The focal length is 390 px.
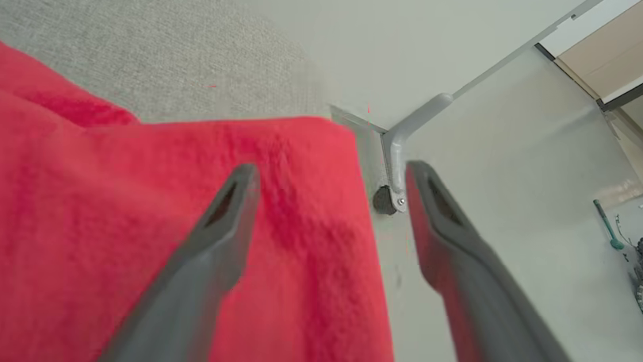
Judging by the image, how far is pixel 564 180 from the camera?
75.39 inches

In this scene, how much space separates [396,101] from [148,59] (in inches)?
26.32

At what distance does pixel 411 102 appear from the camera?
0.827 meters

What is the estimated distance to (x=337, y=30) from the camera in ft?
2.135

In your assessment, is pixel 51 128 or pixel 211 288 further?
pixel 51 128

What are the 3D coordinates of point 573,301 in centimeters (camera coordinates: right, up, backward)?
(89.2, -42.3, -142.0)

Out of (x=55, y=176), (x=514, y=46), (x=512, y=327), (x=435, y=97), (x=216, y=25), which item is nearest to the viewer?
(x=512, y=327)

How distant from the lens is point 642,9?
8.471 ft

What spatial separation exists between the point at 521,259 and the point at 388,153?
29.92 inches

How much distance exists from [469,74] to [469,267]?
76.8 centimetres

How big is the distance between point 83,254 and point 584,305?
5.735 feet

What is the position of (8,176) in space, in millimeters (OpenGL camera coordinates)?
(-91, 1, -111)

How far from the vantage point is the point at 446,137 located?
1.361 meters

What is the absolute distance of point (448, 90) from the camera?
798 mm

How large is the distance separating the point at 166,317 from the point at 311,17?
24.76 inches

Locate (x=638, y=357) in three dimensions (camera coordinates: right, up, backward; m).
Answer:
(1.199, -0.667, -1.514)

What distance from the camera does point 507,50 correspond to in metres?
0.711

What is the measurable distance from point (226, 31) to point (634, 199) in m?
3.124

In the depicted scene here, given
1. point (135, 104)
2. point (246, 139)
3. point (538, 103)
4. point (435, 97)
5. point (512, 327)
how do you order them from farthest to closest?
1. point (538, 103)
2. point (435, 97)
3. point (135, 104)
4. point (246, 139)
5. point (512, 327)

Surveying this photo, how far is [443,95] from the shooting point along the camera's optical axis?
2.641 ft

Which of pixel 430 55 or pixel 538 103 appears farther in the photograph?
pixel 538 103

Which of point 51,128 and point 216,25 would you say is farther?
point 216,25

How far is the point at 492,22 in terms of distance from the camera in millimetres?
655
